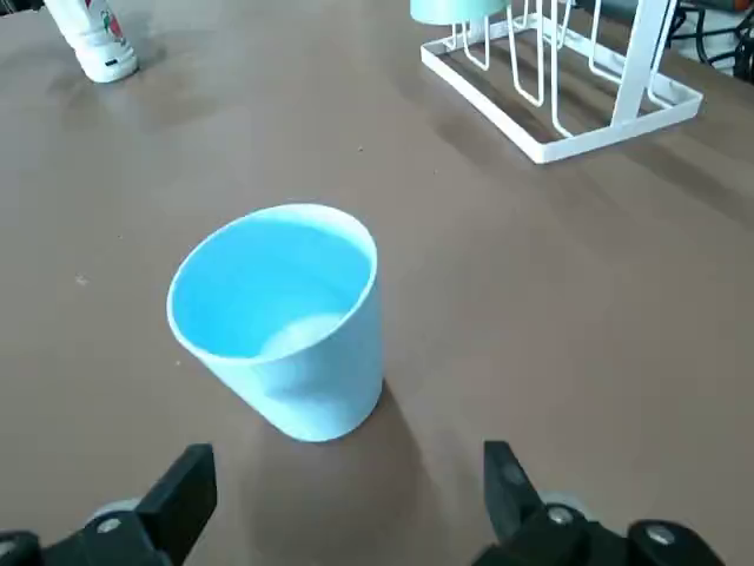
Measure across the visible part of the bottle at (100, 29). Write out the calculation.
Actual size: about 6.1 cm
Opposite edges: (72, 46), (117, 20)
Apparent size = sqrt((117 - 72)^2 + (46 - 20)^2) = 52 px
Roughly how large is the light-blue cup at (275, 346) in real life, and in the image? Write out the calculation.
Actual size: about 9.1 cm
Opposite edges: (269, 209), (279, 428)
Apparent size = sqrt((279 - 269)^2 + (428 - 209)^2) = 219 px
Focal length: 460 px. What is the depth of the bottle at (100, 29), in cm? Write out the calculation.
Depth = focal length * actual size / apparent size = 460 * 6.1 / 52 = 54.0 cm
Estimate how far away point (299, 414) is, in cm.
17.7
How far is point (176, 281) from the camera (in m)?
0.168
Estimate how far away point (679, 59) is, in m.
0.396
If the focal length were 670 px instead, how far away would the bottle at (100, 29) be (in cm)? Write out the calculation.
Depth = focal length * actual size / apparent size = 670 * 6.1 / 52 = 78.6 cm
